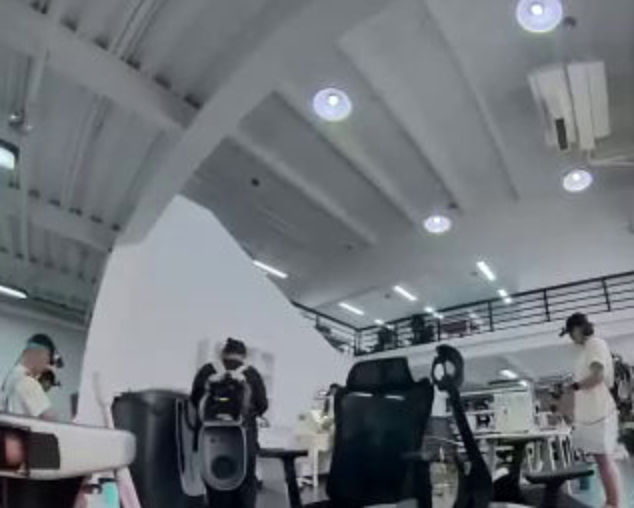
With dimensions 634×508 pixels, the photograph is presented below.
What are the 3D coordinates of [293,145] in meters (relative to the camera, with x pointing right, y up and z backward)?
(-0.574, 2.293, -6.973)

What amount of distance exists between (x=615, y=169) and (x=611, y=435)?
585.4 cm

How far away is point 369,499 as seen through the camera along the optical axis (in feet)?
3.412

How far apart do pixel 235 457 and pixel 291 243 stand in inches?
296.60

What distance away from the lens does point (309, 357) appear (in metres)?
5.113

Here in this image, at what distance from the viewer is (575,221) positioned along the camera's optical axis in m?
5.238

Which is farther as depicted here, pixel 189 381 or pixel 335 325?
pixel 335 325

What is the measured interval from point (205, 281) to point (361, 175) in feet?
14.510

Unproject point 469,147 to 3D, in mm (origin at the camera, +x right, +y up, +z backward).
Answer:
(2912, 2406, -5945)

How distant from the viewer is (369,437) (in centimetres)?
122.2

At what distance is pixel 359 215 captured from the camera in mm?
8392

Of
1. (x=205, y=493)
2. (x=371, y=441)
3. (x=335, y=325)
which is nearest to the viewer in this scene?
(x=371, y=441)

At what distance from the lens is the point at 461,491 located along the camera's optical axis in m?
0.839

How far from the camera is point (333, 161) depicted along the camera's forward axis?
715.3 cm

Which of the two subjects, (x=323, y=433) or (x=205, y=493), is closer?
(x=205, y=493)

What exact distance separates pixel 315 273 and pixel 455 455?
372.79 inches

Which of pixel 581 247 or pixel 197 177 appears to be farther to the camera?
pixel 197 177

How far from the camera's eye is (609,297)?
4.031 metres

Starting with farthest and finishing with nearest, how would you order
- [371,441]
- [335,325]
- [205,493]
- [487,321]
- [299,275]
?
1. [299,275]
2. [335,325]
3. [487,321]
4. [205,493]
5. [371,441]

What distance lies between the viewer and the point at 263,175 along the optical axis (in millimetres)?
7456

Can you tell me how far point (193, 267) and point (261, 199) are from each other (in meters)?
4.111

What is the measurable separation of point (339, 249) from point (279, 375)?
211.35 inches

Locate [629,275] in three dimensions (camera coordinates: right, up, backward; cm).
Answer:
(591.4, 7.9, -392.6)
